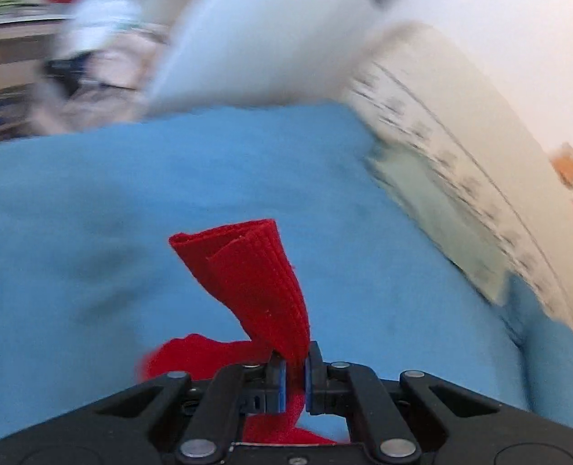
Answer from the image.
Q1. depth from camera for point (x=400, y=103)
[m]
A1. Roughly 1.324 m.

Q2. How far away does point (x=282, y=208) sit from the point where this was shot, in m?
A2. Roughly 0.556 m.

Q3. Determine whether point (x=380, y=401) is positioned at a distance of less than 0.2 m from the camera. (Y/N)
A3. Y.

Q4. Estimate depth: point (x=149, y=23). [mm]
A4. Roughly 678 mm.

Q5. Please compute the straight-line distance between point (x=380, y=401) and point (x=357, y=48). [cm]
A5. Roughly 164.5 cm.

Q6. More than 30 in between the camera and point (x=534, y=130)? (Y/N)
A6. Y.

